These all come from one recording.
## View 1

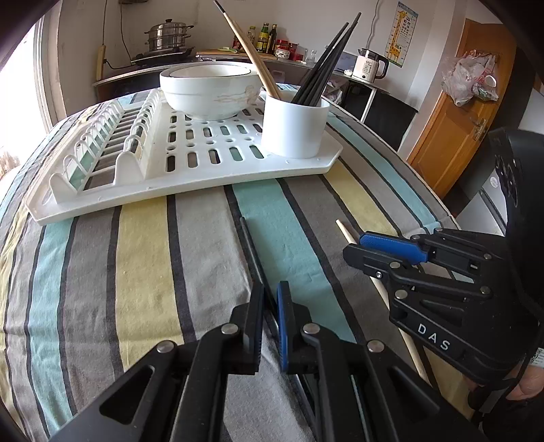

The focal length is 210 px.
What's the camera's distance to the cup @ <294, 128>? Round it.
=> around 0.18 m
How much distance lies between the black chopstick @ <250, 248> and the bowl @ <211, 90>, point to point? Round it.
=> around 0.19 m
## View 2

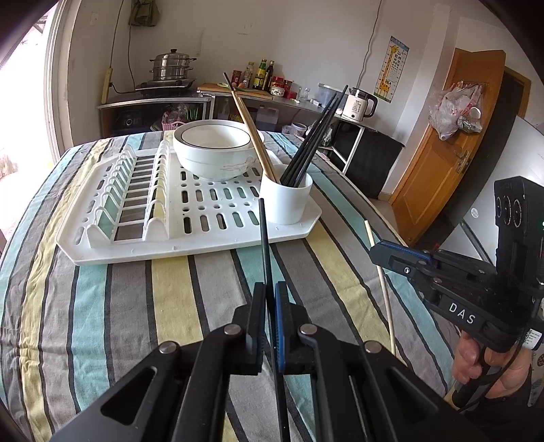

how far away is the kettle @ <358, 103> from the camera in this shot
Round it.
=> around 1.08 m
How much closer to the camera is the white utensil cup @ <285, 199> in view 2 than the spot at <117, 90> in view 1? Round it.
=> 0.55 m
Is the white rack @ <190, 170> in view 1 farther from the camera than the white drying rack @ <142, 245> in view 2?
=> nope
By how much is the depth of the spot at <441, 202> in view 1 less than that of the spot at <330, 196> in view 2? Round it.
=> 0.14 m
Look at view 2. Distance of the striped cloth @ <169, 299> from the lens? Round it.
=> around 0.19 m
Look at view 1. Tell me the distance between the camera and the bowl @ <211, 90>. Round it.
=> around 0.19 m
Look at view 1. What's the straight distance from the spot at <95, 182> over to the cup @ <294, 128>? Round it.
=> around 0.21 m
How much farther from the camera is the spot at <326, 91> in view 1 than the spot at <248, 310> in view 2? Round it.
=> 1.16 m
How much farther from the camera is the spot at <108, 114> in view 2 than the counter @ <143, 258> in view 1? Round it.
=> 0.74 m
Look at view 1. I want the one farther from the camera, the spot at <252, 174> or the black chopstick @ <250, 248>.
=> the spot at <252, 174>
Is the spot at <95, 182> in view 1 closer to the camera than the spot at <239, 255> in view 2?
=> yep
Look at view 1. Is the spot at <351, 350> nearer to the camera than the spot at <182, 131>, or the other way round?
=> the spot at <351, 350>
